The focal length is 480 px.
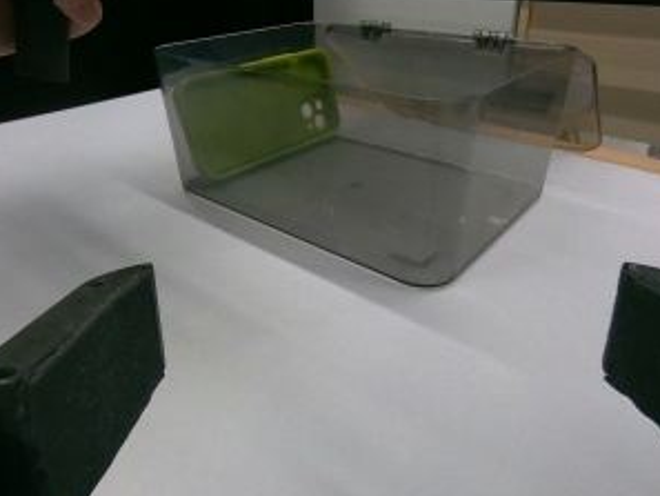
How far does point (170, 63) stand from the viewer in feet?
1.014

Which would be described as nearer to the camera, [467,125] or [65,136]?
[467,125]

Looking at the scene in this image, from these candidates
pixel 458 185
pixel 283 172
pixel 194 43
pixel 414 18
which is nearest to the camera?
pixel 458 185

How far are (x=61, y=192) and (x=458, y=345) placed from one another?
0.314 m

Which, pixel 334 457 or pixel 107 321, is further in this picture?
pixel 334 457

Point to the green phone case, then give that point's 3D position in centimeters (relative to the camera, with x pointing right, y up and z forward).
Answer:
(254, 112), at (-4.3, 7.7, 27.5)

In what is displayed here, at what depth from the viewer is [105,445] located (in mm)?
74

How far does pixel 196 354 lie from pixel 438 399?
0.107 m

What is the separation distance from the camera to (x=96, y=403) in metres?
0.071

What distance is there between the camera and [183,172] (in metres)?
0.355

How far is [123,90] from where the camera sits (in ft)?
4.239

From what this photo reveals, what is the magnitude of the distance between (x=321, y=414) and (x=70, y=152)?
0.377 metres

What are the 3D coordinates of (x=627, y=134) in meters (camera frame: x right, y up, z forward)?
(0.822, 0.313, 1.307)

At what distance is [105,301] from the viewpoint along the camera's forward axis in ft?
0.247

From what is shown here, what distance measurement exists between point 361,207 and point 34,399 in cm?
20.6

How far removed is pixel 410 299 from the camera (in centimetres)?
24.8

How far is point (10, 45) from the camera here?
0.267 m

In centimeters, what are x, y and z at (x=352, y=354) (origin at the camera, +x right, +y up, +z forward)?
(1.0, -4.8, 21.5)
